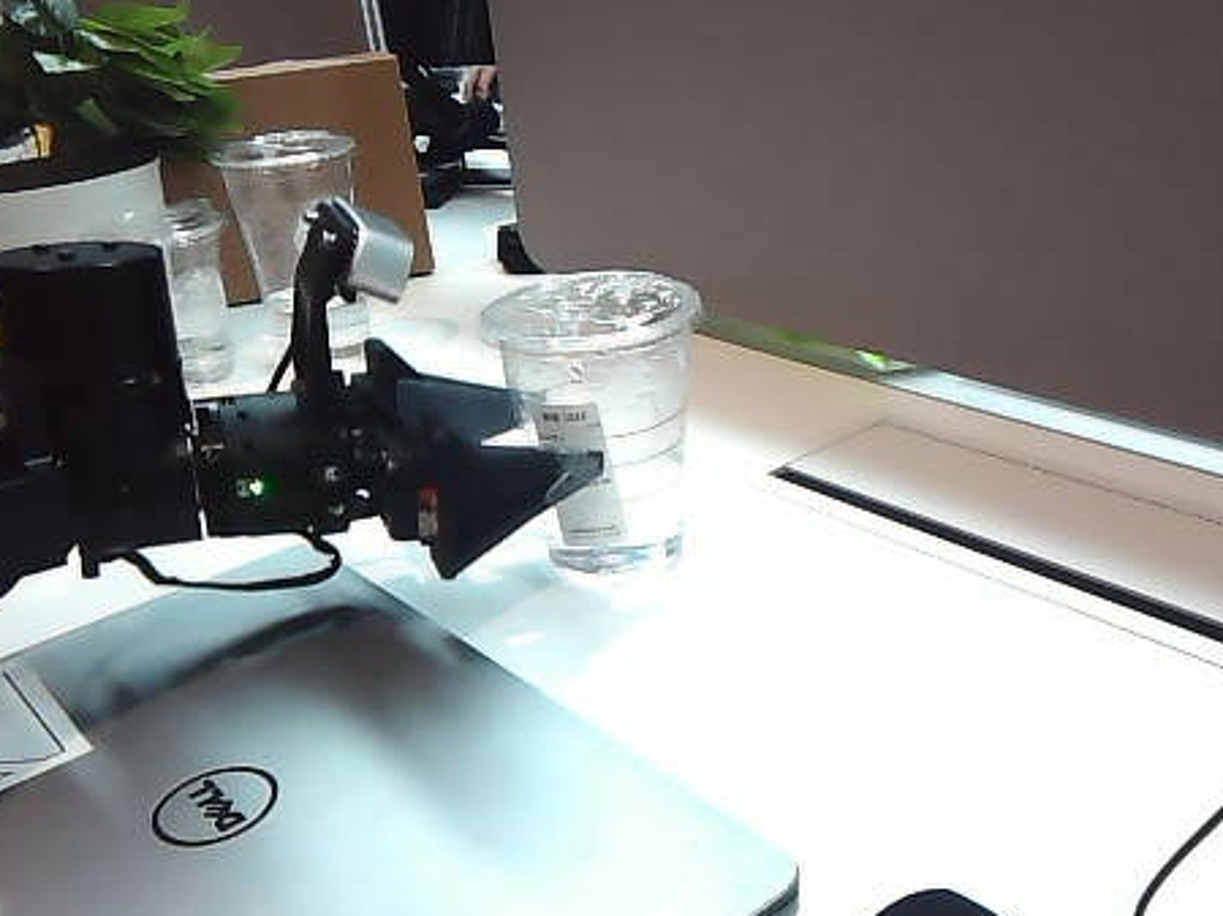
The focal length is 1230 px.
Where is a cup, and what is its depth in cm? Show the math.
Position in the image: (593, 341)
Edges: (589, 273), (589, 572)
Size in pixels = 572 − 273 = 299 px
Physical size ≈ 13.4 cm
Distance = focal length × physical size / size in pixels = 1230 × 13.4 / 299 = 55.1 cm
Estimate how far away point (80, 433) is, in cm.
43.8
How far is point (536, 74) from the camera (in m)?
0.909
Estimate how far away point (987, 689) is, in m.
0.468
